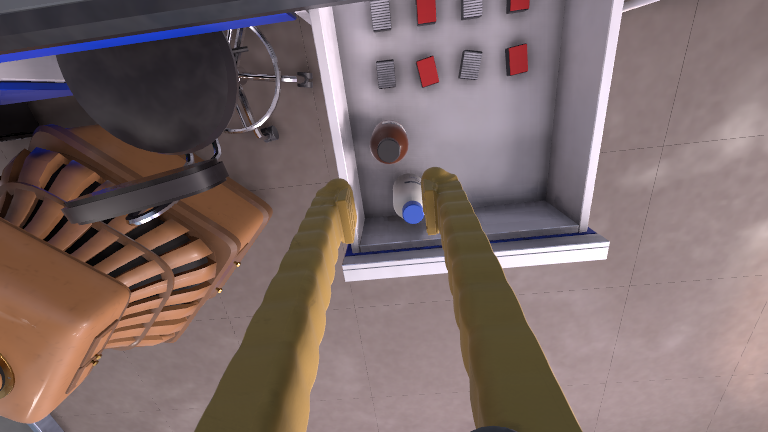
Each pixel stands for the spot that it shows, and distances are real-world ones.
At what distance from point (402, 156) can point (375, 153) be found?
0.118ft

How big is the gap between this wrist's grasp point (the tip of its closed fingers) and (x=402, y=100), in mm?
273

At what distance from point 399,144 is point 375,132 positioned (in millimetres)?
37

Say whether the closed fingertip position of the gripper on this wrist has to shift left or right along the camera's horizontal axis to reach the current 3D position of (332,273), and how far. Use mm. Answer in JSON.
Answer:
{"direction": "left", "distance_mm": 30}

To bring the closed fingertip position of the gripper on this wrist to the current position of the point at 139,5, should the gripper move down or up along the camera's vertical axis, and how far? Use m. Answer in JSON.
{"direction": "up", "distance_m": 0.139}

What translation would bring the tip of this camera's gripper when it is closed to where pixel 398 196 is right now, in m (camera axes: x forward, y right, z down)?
(0.194, 0.017, -0.016)

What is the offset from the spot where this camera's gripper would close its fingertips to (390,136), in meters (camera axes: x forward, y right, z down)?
(0.152, 0.005, -0.089)

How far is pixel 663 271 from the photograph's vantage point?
127.0cm

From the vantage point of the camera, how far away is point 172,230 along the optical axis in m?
0.797

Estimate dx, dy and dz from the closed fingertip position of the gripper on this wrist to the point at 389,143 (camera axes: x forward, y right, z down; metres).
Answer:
(0.133, 0.004, -0.076)

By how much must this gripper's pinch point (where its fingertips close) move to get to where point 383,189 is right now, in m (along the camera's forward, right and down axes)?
(0.275, -0.004, -0.033)

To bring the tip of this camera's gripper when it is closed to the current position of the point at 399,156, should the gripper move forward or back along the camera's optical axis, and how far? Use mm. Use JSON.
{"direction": "forward", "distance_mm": 165}

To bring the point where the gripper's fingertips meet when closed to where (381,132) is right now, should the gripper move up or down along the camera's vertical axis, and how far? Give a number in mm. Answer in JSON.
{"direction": "up", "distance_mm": 95}

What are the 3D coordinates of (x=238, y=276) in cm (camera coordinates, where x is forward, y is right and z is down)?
(132.5, -63.8, 26.5)

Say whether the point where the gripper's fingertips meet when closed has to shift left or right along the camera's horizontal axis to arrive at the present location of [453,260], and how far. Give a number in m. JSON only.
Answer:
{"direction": "right", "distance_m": 0.025}

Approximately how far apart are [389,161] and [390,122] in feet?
0.261

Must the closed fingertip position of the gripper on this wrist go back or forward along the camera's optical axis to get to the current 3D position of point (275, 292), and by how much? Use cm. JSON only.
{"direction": "back", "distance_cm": 12.0}

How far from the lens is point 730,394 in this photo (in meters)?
1.548

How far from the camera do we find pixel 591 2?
1.150 ft

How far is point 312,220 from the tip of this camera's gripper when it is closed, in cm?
7.5
